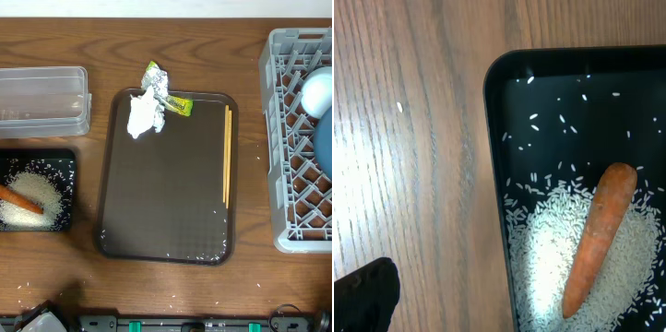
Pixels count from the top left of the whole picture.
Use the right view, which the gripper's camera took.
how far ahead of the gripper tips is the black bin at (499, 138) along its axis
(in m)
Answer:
It's 0.139 m.
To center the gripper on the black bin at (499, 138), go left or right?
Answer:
That's left.
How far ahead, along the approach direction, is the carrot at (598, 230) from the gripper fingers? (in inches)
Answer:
I'd say 4.4 in.
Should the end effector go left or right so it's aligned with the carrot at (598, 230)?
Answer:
From what I can see, right.
